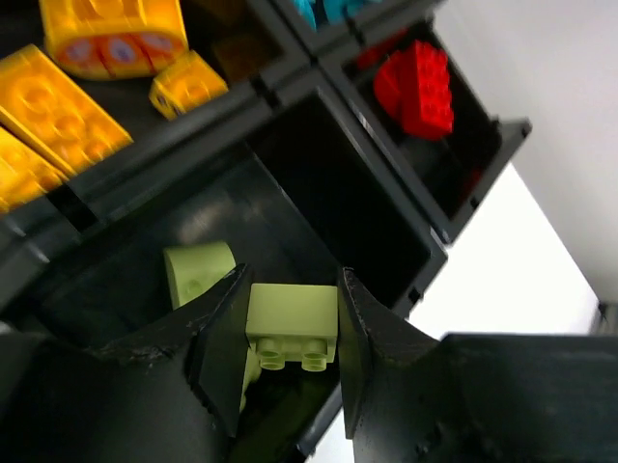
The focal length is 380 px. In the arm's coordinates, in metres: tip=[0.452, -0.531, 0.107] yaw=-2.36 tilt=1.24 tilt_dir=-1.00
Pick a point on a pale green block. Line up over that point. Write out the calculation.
Pale green block: pixel (293, 325)
Spot straight below the gripper: (227, 299)
Offset right in the picture ≈ -0.008 m (measured parallel to the ground, though from here the point appears right of the landing spot)
Offset up in the picture ≈ -0.019 m
Picture right, in the arm's axes = (cos(yaw), sin(yaw)) = (cos(-2.36), sin(-2.36)) = (-0.710, -0.704)
Picture up, in the arm's axes = (-sin(yaw), cos(yaw)) = (0.704, -0.710)
Move = offset right × picture right + offset up × picture up = -0.008 × (-0.710, -0.704) + (-0.019) × (0.704, -0.710) = (-0.008, 0.019) m
Target = tip + move = (0.452, -0.531) + (-0.008, 0.019) = (0.444, -0.512) m
Length of the move = √((-0.008)² + 0.019²) = 0.021 m
Lined up before the move (within 0.02 m)? 0.021 ≥ 0.02, so no
